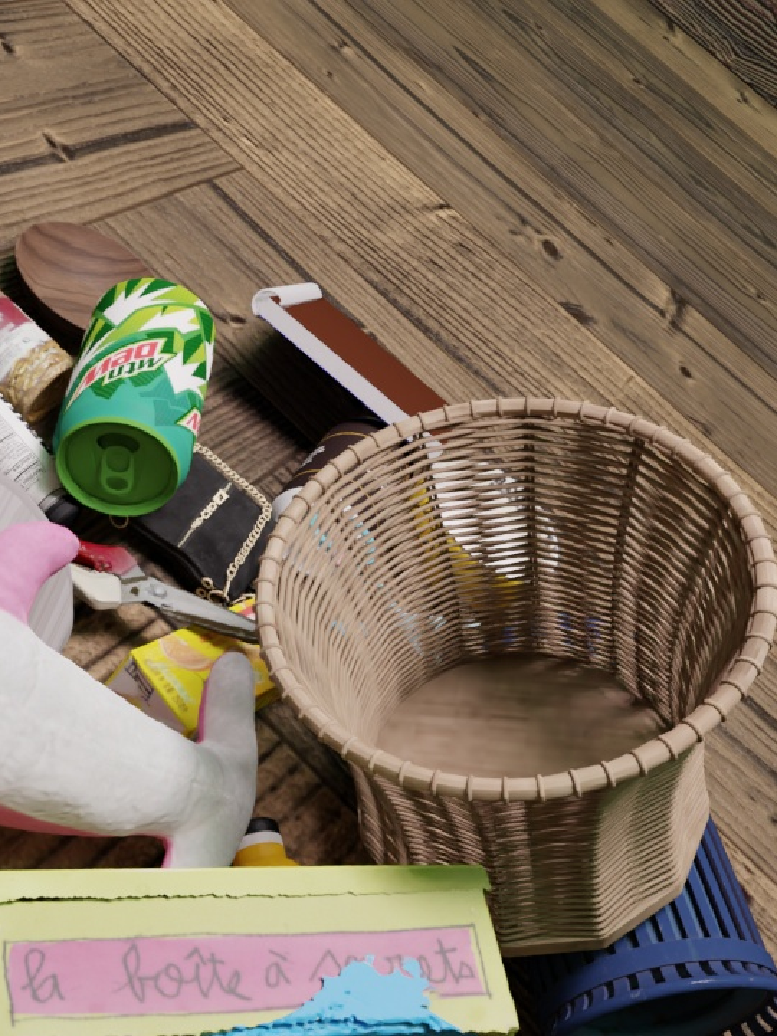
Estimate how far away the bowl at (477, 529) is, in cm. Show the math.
Opposite edges: (432, 450), (531, 601)
Real span ≈ 13.1 cm
Span in the image = sqrt((531 - 432)^2 + (601 - 450)^2) = 181 px
Focal length ≈ 1320 px
Distance from the camera = focal length * real span / span in the image = 1320 * 13.1 / 181 = 95.5 cm
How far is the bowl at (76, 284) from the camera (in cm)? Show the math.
Opposite edges: (17, 236), (90, 322)
Real span ≈ 8.1 cm
Span in the image = sqrt((90 - 17)^2 + (322 - 236)^2) = 113 px
Distance from the camera = focal length * real span / span in the image = 1320 * 8.1 / 113 = 94.6 cm
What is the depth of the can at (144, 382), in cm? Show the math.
Opposite edges: (169, 280), (102, 513)
Real span ≈ 14.9 cm
Span in the image = sqrt((169 - 102)^2 + (513 - 280)^2) = 242 px
Distance from the camera = focal length * real span / span in the image = 1320 * 14.9 / 242 = 81.3 cm
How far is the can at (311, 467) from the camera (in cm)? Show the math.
Opposite edges: (270, 518), (379, 418)
Real span ≈ 10.2 cm
Span in the image = sqrt((379 - 270)^2 + (518 - 418)^2) = 148 px
Distance from the camera = focal length * real span / span in the image = 1320 * 10.2 / 148 = 91.0 cm
